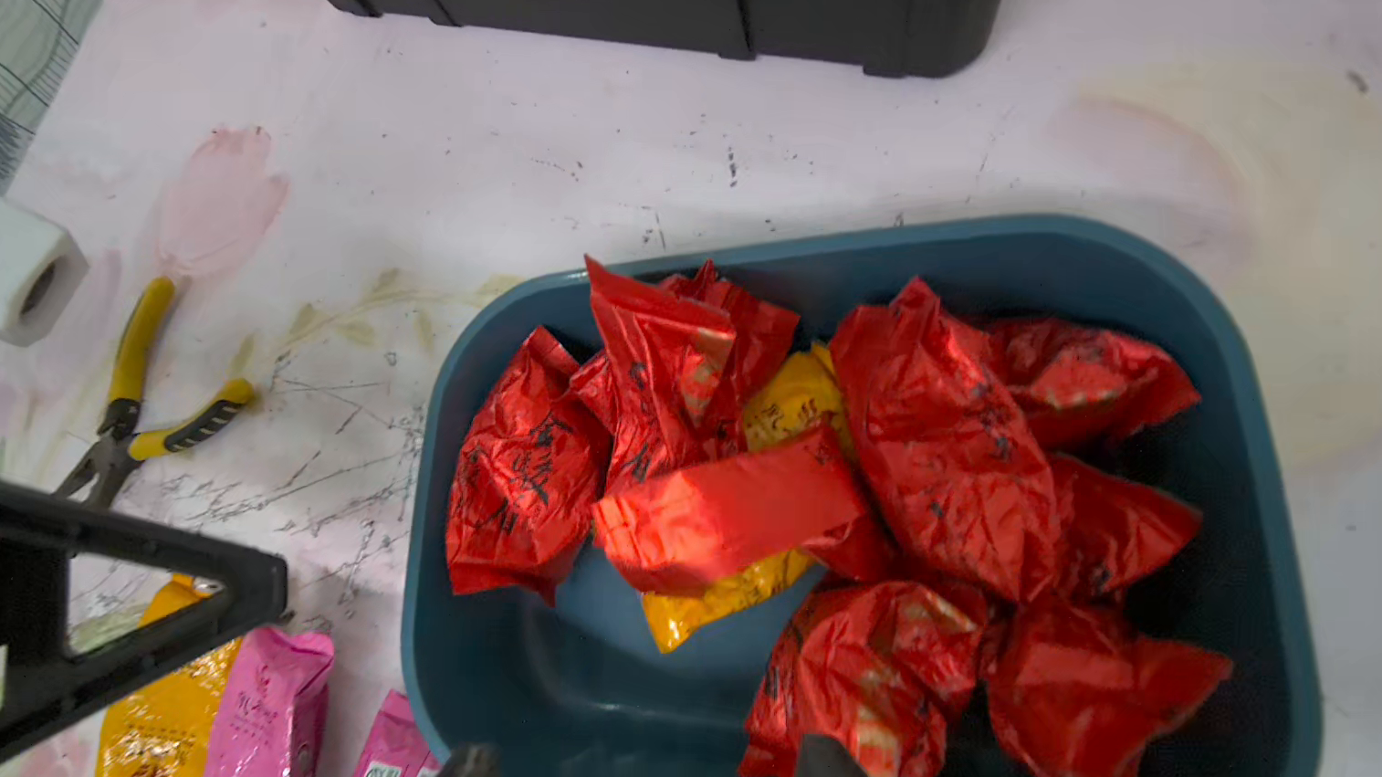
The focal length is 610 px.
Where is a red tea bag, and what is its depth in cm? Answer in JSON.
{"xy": [523, 497], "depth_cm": 23.3}
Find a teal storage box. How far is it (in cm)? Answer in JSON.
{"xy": [614, 725], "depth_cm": 23.7}
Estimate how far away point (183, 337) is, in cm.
38.2
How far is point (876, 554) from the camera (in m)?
0.197
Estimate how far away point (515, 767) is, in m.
0.197
